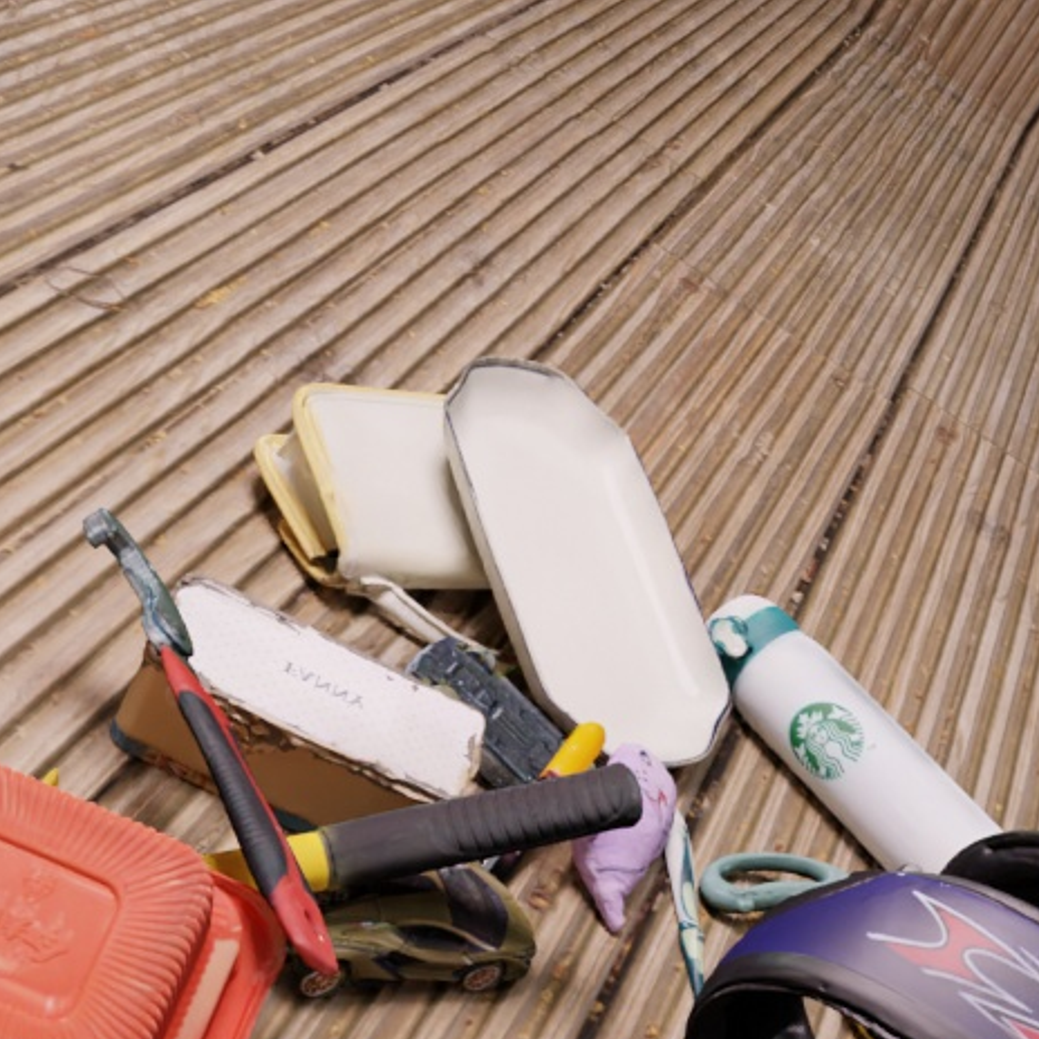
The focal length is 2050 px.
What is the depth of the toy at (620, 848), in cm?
107.4
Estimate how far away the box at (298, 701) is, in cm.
99.3
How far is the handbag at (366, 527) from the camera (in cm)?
117.4
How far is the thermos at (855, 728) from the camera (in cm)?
122.5
